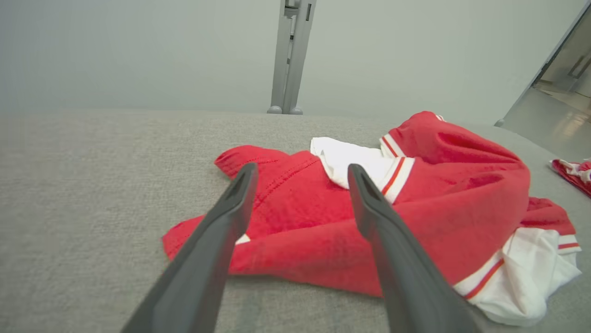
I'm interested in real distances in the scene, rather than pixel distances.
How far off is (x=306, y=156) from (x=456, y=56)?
74.9 centimetres

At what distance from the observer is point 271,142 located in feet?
0.906

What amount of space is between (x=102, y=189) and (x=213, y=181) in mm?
89

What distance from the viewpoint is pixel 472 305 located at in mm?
156

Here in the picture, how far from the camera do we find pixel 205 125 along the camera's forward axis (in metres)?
0.287

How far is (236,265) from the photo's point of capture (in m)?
0.129

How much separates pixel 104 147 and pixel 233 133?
0.132m

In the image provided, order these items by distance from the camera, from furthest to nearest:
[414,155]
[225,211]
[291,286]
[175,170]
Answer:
1. [414,155]
2. [175,170]
3. [291,286]
4. [225,211]

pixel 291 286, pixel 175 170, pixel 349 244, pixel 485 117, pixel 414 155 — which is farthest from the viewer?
pixel 485 117

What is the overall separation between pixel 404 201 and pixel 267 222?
0.357 feet

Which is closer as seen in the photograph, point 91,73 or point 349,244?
point 349,244

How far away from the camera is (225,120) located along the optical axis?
0.309 metres

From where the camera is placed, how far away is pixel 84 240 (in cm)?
14.6

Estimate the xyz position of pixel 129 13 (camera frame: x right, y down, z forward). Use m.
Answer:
(-0.335, -0.285, 0.426)

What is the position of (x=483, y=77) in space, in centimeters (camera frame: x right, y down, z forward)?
(64.2, -27.7, 77.0)

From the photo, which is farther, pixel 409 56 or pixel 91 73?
pixel 409 56

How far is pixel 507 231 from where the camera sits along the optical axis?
14.2 centimetres

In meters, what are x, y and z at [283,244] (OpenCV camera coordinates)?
(-0.009, 0.051, 0.131)

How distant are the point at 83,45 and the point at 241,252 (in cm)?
58.2

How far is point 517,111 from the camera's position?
946 mm

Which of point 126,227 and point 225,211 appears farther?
point 126,227

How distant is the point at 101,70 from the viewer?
0.470 m

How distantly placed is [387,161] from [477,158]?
74mm
